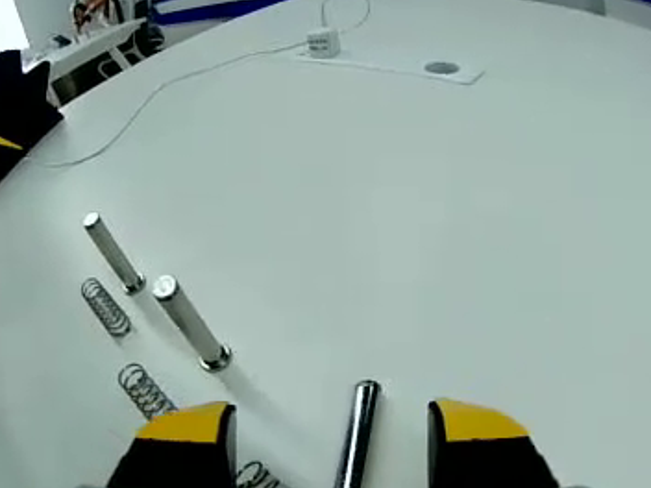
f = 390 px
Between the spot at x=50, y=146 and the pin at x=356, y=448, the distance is 60.9 centimeters.
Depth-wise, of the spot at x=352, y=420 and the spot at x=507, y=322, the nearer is the spot at x=352, y=420.
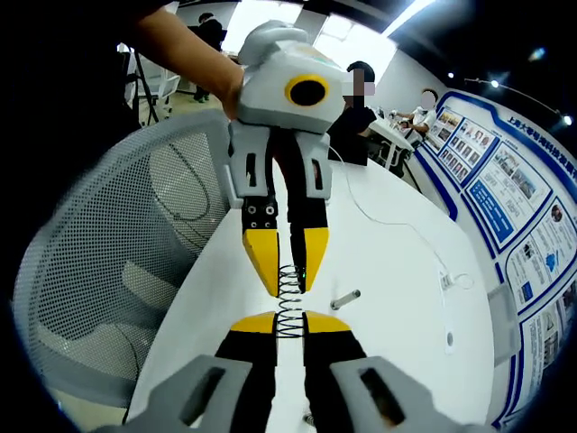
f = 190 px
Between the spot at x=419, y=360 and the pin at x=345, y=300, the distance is 24.5 centimeters.
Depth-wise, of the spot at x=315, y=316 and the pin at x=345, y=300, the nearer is the spot at x=315, y=316.
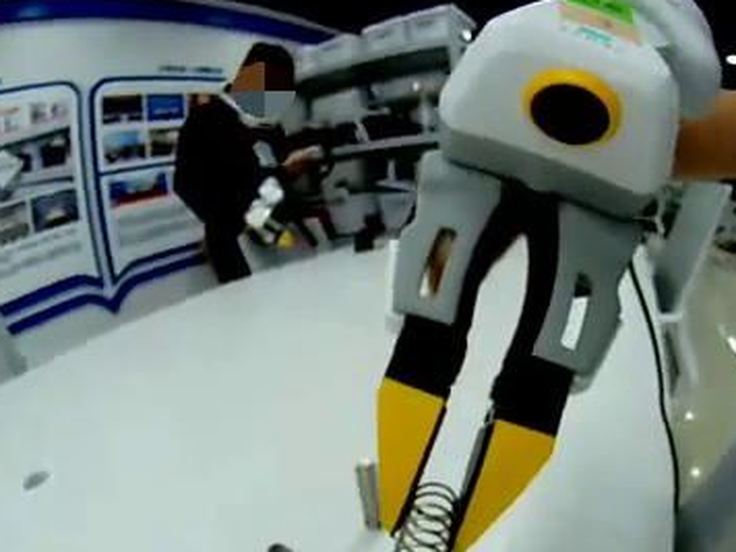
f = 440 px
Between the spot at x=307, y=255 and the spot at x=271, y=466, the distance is 130.8 centimeters.
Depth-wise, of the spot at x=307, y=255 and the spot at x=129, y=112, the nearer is the spot at x=307, y=255.
